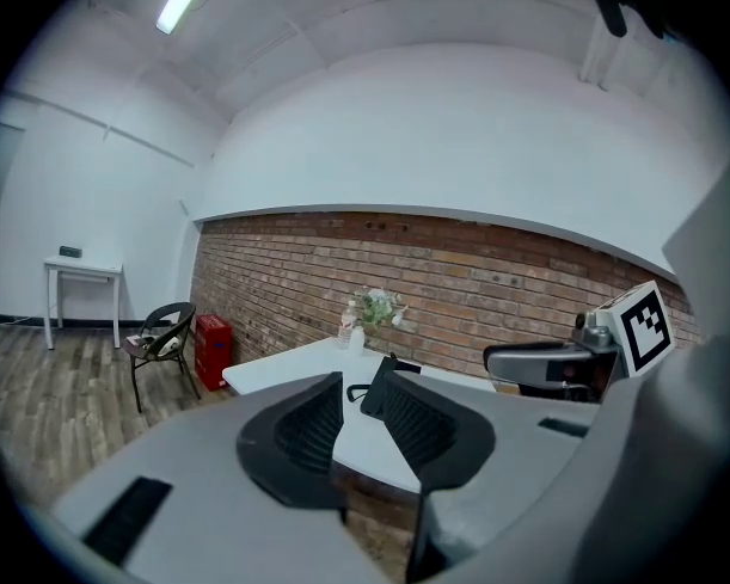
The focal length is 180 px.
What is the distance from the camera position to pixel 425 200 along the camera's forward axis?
0.69 meters

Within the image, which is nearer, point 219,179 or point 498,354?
point 498,354

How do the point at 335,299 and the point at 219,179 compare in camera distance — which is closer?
the point at 335,299

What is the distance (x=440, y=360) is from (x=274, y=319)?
3.398 feet

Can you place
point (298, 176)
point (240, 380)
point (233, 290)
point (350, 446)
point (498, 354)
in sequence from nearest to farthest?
point (498, 354), point (350, 446), point (240, 380), point (298, 176), point (233, 290)

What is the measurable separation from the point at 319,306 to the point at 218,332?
889 mm

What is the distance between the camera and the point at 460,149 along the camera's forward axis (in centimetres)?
63.4

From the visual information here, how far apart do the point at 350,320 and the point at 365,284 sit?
0.22 meters

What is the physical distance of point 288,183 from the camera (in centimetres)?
99.3

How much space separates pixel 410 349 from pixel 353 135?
121.3cm

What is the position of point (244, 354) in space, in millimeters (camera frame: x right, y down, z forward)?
(-972, 511, 1265)

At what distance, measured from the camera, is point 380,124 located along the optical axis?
785mm

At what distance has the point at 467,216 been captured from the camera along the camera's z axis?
26.59 inches

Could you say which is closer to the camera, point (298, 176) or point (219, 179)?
point (298, 176)

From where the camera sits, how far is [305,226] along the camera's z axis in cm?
109.4

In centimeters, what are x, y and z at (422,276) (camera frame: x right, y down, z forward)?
(26.7, -7.2, 81.7)

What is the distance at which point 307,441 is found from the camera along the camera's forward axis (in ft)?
0.24

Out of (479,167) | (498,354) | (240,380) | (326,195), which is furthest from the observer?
(326,195)

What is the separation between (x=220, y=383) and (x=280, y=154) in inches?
73.77

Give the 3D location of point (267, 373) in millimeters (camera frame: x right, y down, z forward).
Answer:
(-291, 245, 476)

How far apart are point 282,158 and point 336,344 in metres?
1.32

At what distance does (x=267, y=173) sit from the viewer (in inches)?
43.28

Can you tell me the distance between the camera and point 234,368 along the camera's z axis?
44.3 centimetres
